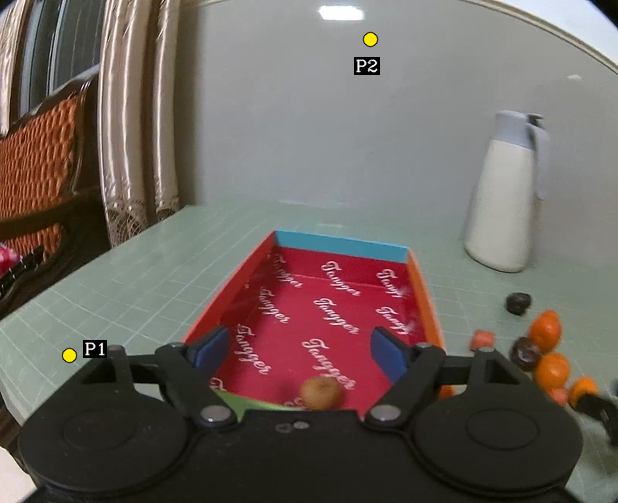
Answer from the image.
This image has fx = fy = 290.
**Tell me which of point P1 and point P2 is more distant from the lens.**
point P2

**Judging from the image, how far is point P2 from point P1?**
26.3 inches

